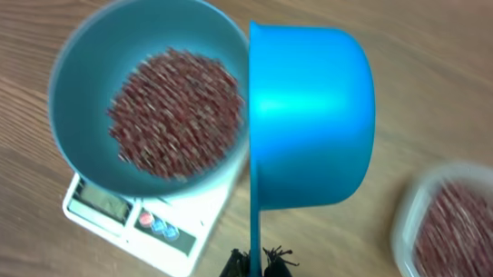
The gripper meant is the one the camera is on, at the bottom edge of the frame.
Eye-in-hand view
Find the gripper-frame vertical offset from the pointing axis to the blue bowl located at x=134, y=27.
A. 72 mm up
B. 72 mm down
A.
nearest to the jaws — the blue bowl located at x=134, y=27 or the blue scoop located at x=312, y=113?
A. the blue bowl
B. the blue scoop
B.
